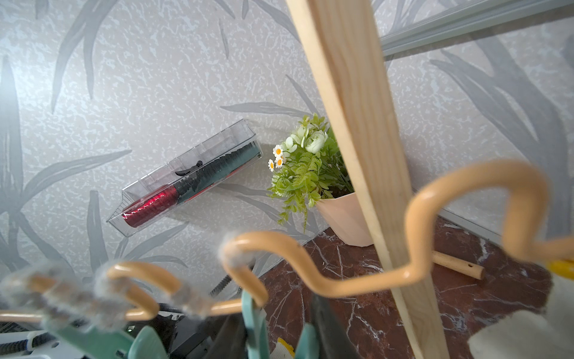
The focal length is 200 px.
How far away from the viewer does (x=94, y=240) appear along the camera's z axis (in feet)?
1.75

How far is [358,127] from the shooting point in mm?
79

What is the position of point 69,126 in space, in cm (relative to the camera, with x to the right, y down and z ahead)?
(-46.4, -11.1, 44.4)

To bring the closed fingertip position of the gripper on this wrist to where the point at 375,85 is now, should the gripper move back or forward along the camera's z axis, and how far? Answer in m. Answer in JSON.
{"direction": "back", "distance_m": 0.019}

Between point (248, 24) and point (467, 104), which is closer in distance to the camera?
point (467, 104)

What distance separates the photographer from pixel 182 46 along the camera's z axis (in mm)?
452

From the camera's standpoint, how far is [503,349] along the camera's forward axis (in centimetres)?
28.9

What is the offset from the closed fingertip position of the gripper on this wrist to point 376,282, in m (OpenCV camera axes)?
(0.045, -0.005, 0.001)

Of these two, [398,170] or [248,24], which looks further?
[248,24]

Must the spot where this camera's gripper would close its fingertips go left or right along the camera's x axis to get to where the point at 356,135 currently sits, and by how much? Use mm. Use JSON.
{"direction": "right", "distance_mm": 30}

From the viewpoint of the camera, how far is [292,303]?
0.50 meters

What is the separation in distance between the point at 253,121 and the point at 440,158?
0.45 metres

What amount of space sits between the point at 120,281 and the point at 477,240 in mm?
576

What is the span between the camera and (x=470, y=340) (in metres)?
0.31

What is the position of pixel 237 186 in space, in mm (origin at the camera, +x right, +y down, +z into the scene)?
(-126, 15, 589)

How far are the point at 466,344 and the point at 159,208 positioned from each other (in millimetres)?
594

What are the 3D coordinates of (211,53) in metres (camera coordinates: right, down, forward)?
(-0.161, -0.276, 0.472)

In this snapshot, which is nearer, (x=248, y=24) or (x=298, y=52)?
(x=248, y=24)

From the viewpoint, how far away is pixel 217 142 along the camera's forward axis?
0.53 m

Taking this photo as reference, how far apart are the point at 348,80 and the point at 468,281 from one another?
483mm

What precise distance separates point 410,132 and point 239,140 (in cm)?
42.9

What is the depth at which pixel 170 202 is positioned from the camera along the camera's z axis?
44.3cm

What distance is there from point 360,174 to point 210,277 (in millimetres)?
696

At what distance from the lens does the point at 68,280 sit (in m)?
0.09

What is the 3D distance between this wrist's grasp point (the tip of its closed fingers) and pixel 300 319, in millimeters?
447

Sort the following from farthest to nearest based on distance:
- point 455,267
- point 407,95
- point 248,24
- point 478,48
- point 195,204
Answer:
point 195,204 → point 248,24 → point 407,95 → point 455,267 → point 478,48

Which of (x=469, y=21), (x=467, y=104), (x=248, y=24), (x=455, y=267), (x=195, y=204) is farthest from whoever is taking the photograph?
(x=195, y=204)
